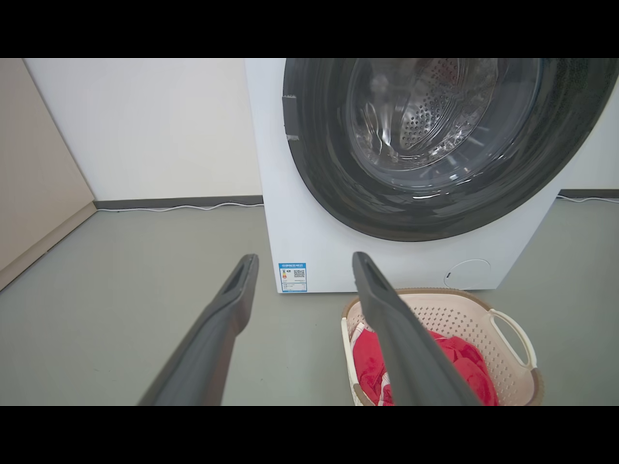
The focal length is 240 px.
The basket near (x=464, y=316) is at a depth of 48.4 centimeters.
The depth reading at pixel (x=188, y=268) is 72.8 centimeters.
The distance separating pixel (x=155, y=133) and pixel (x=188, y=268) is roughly 51.3 centimeters.
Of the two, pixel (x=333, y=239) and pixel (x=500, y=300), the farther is pixel (x=500, y=300).
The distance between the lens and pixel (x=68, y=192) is 87.5 centimeters.
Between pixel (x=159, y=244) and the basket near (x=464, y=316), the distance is 91.7 centimeters.
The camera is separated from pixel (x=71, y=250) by 78.2 centimeters.
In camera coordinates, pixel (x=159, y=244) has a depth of 83.0 centimeters.
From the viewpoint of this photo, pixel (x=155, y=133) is 83.7 centimeters away.
